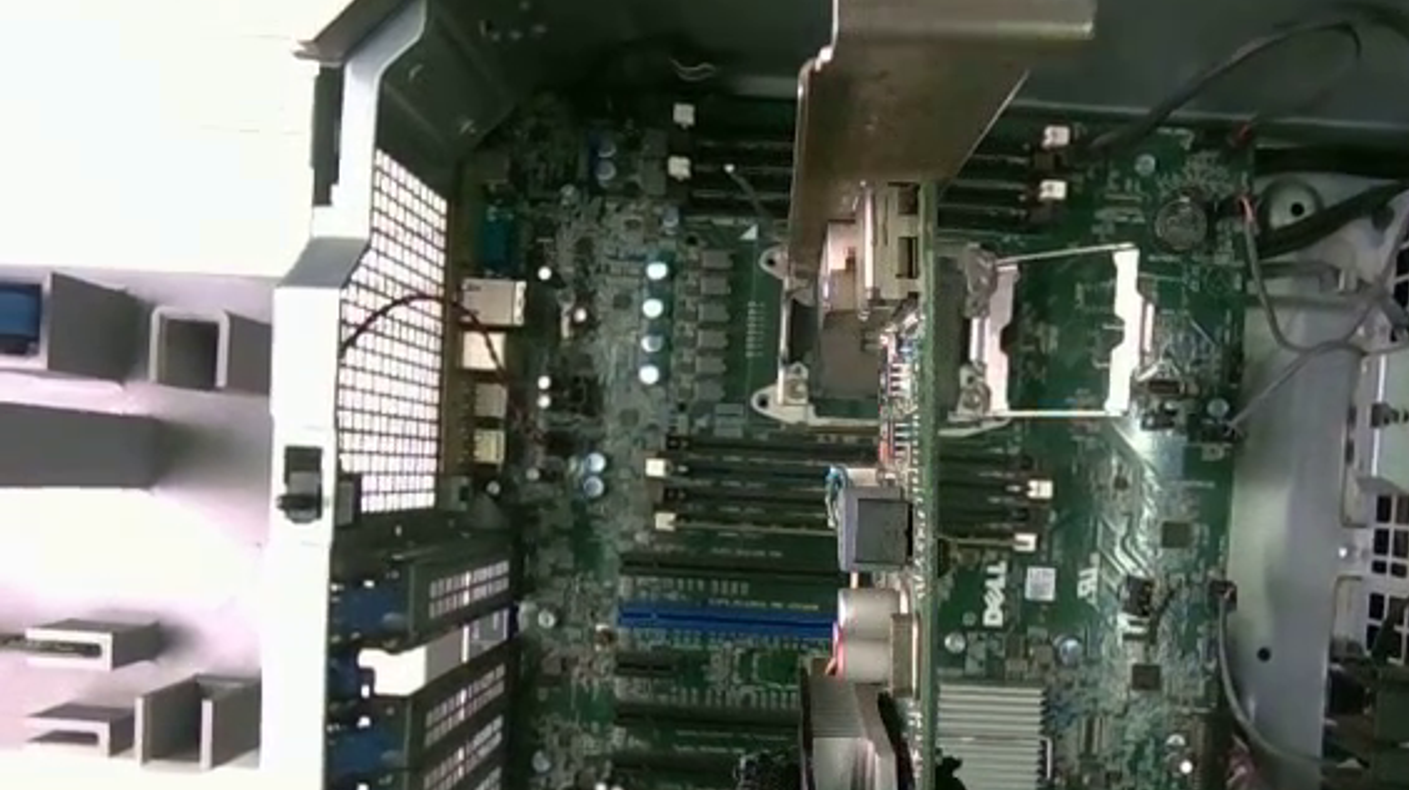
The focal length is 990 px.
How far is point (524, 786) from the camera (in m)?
0.400
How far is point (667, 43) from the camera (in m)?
0.349
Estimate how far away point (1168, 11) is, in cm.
29.6
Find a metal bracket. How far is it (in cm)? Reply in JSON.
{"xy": [938, 23], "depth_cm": 9.1}
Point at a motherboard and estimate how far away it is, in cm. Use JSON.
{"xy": [679, 409], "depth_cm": 39.3}
